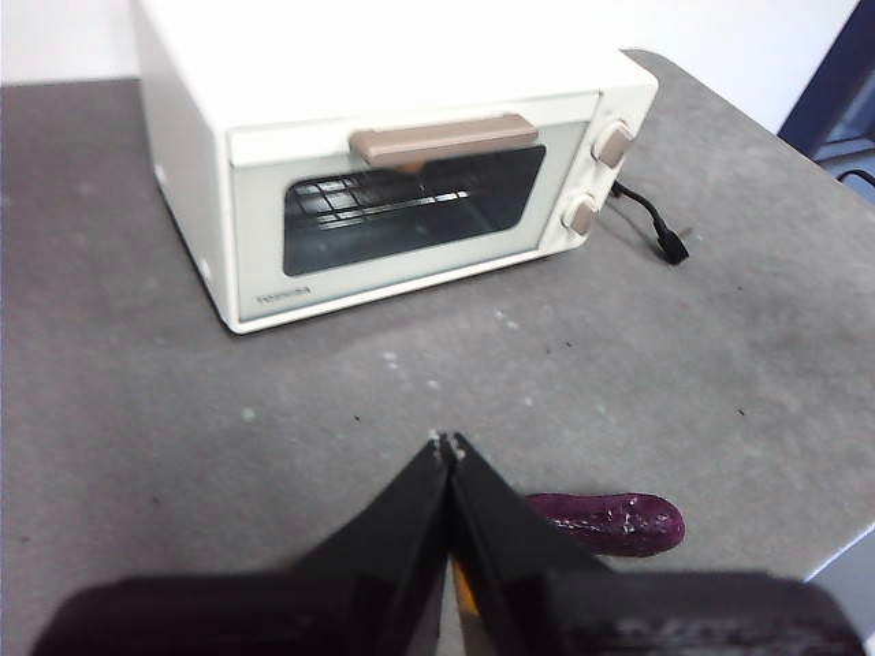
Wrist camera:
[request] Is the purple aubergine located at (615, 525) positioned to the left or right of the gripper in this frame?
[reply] To line up with the purple aubergine located at (615, 525), the gripper must shift right.
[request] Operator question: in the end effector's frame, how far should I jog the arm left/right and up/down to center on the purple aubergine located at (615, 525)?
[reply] The alignment correction needed for the purple aubergine located at (615, 525) in the gripper frame is 11.3 cm to the right and 20.1 cm down.
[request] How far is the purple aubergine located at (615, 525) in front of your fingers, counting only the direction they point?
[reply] The forward offset of the purple aubergine located at (615, 525) from the gripper's fingertips along the gripper's pointing direction is 24.3 cm.
